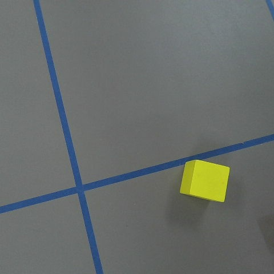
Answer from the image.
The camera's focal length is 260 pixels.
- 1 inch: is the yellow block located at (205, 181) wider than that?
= Yes
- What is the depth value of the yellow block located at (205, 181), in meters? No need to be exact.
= 0.36
